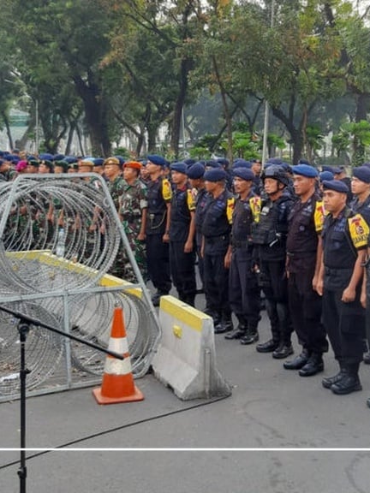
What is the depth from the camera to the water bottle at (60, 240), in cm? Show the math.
Edges: (63, 228), (58, 256)
Physical span across the view ≈ 24.6 cm
Span in pixels = √((63 - 58)² + (256 - 228)²) = 28 px
Focal length ≈ 710 px
Depth = focal length · physical span / span in pixels = 710 · 24.6 / 28 = 623.8 cm
